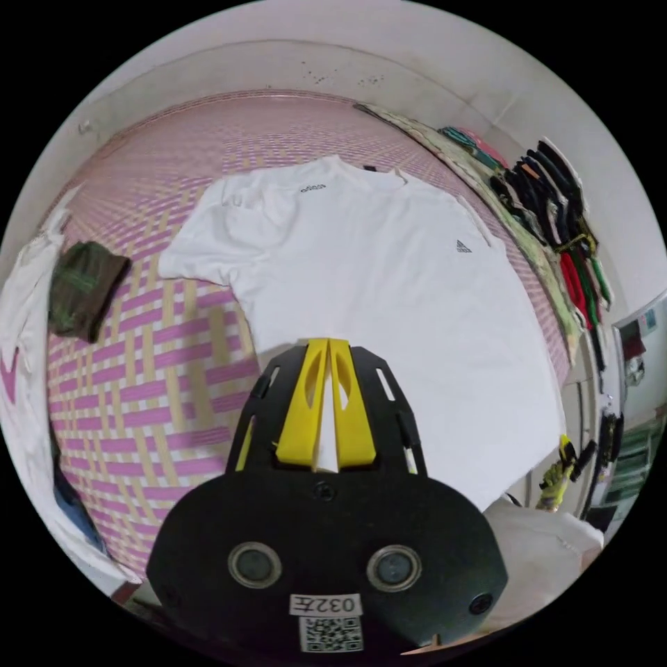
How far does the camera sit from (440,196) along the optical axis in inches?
15.28

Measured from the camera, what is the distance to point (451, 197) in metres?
0.412

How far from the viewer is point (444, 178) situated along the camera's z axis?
524 millimetres
